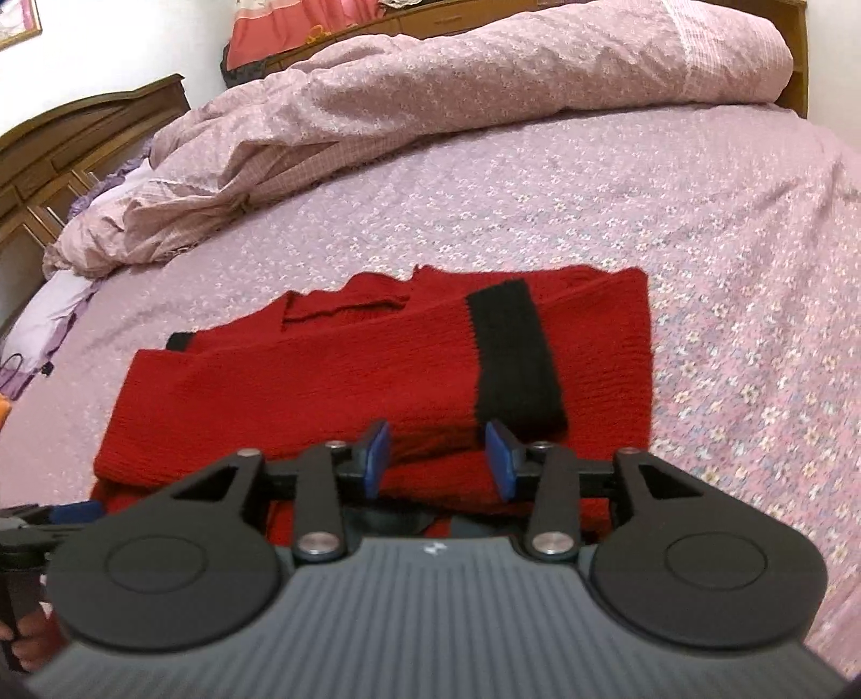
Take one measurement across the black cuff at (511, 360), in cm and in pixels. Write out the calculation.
Actual size: about 3.7 cm
Edge pixels: (479, 366), (551, 353)
Apparent size = sqrt((551 - 479)^2 + (366 - 353)^2) = 73 px
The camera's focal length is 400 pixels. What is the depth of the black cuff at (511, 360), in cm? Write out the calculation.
Depth = focal length * actual size / apparent size = 400 * 3.7 / 73 = 20.3 cm
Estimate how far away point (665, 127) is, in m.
0.436
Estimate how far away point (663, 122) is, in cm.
45.0
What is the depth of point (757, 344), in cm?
18.4
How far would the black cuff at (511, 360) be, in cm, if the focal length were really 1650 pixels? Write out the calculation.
Depth = focal length * actual size / apparent size = 1650 * 3.7 / 73 = 83.6 cm
